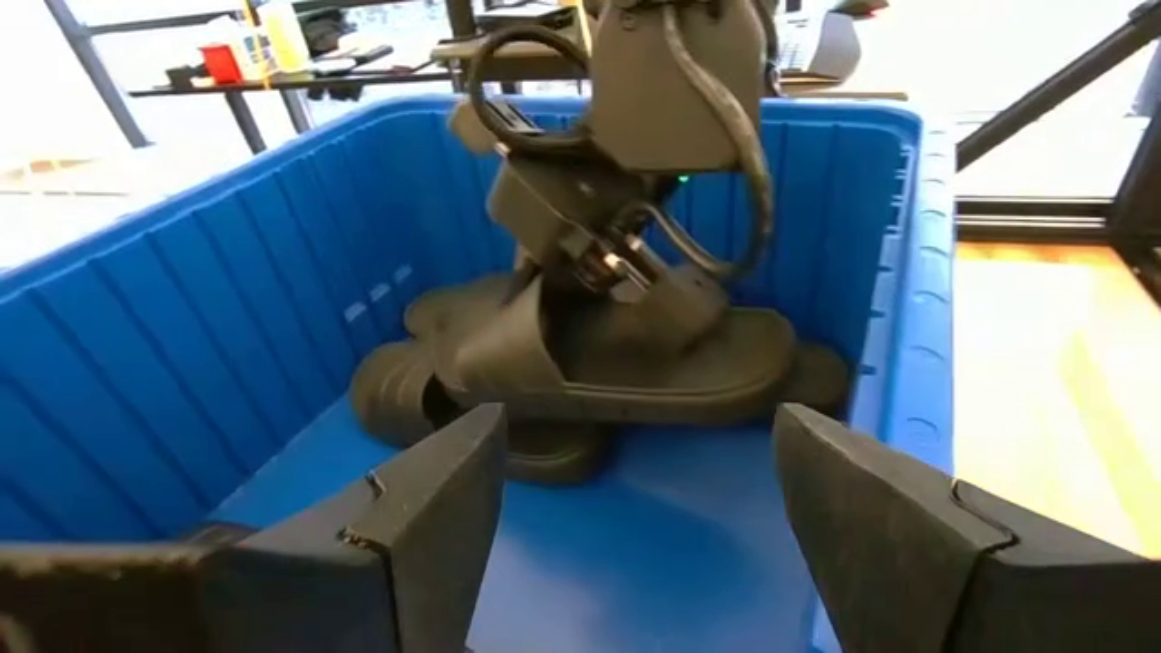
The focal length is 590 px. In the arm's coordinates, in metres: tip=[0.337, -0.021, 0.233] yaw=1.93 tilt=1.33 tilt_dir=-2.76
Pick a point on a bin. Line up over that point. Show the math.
Bin: at (191, 327)
Spot straight below the gripper: below the image
Offset right in the image ≈ -0.252 m
Offset up in the image ≈ 0.207 m
Image right, in the arm's axes = (cos(yaw), sin(yaw)) = (cos(1.93), sin(1.93)) = (-0.352, 0.936)
Image up, in the arm's axes = (-sin(yaw), cos(yaw)) = (-0.936, -0.352)
Move = offset right · image right + offset up · image up = -0.252 · (-0.352, 0.936) + 0.207 · (-0.936, -0.352) = (-0.105, -0.309) m
Target = tip + move = (0.337, -0.021) + (-0.105, -0.309) = (0.232, -0.330) m
Length of the move = √((-0.105)² + (-0.309)²) = 0.326 m
Lined up before moving (within 0.02 m)? 0.326 ≥ 0.02, so no
